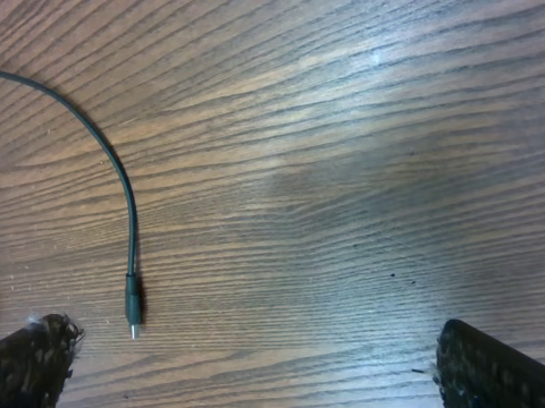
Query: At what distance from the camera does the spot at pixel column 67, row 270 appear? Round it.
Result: 0.28 m
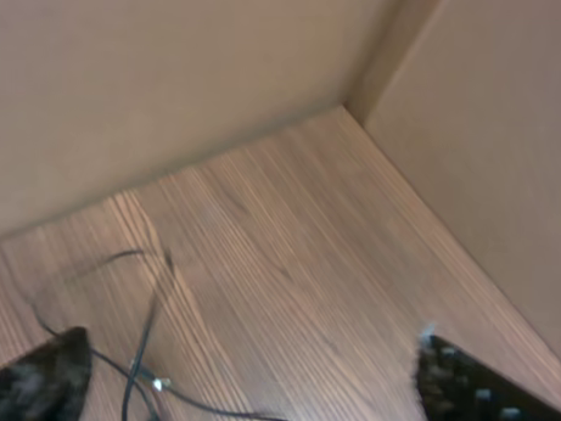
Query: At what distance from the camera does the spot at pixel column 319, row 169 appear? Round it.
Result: 0.61 m
